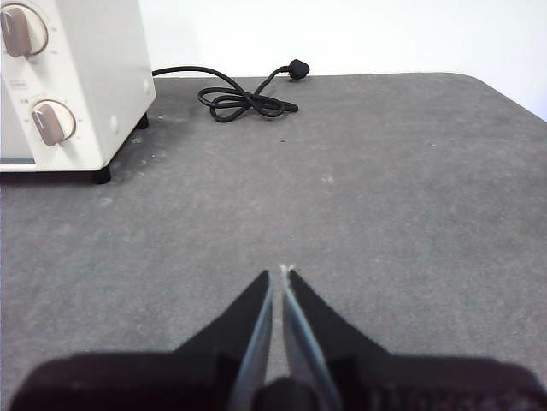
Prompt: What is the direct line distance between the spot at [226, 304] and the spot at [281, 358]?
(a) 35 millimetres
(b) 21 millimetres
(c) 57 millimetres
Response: (c) 57 millimetres

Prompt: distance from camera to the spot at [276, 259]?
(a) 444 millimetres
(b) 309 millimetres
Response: (b) 309 millimetres

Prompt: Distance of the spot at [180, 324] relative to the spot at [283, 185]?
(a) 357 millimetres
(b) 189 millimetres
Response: (b) 189 millimetres

